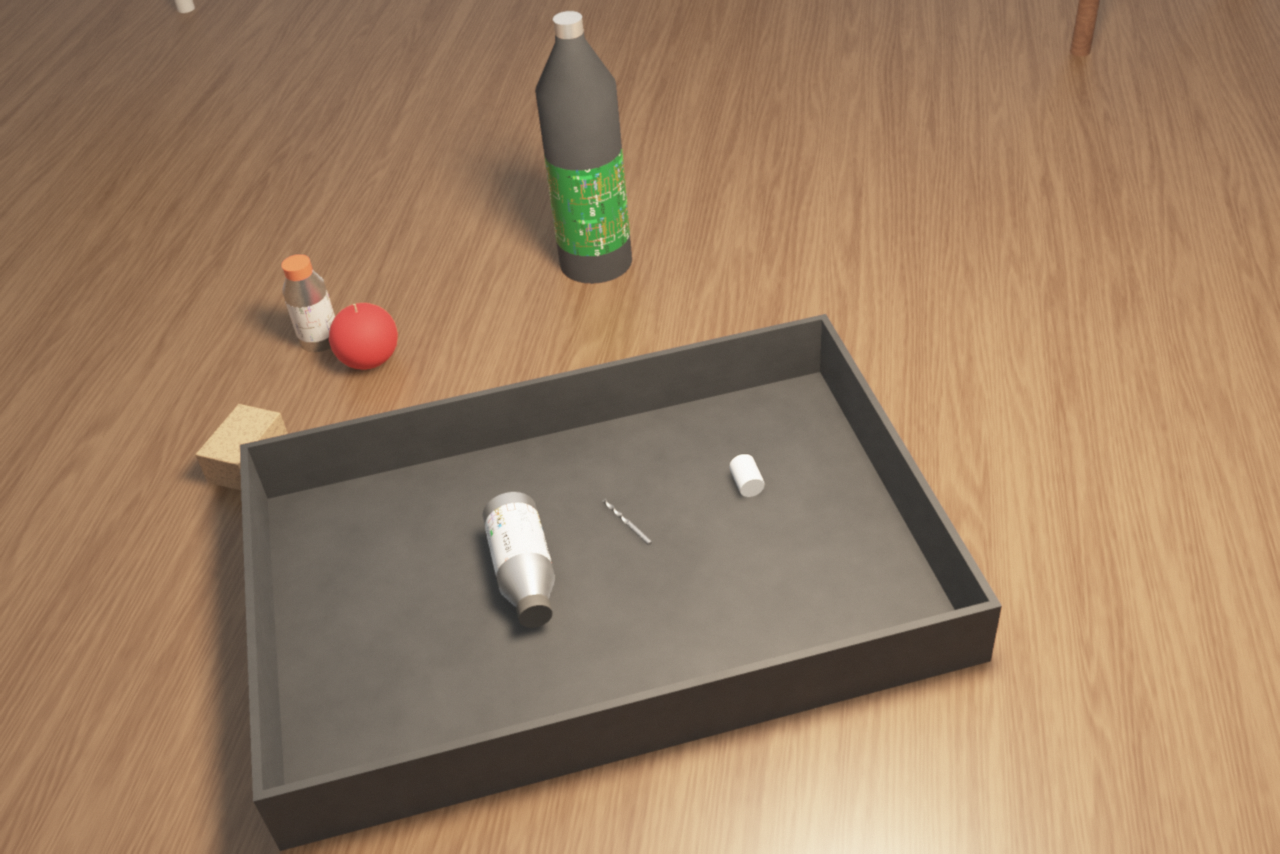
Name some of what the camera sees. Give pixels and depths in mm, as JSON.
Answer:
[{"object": "cylinder", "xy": [746, 475], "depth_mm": 1217}]

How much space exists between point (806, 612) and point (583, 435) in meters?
0.317

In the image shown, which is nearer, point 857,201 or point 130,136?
point 857,201

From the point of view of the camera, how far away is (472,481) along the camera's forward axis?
127.2cm

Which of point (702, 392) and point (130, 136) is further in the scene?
point (130, 136)

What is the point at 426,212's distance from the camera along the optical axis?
1636 mm

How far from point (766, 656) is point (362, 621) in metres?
0.366

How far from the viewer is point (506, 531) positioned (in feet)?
3.778

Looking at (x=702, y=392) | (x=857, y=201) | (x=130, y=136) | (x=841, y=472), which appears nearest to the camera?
(x=841, y=472)

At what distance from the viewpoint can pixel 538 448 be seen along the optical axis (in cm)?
129.9

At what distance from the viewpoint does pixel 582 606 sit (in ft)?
3.761

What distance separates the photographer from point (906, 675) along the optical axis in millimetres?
1057

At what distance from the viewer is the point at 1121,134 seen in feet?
5.421

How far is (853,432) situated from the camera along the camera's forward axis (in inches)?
50.53

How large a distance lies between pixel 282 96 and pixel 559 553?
3.388 feet

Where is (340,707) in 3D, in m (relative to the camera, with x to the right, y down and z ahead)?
(-0.256, 0.240, 1.086)

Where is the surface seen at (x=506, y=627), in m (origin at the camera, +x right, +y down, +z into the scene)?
(-0.119, 0.179, 1.135)

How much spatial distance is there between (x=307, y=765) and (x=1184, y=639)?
2.438ft
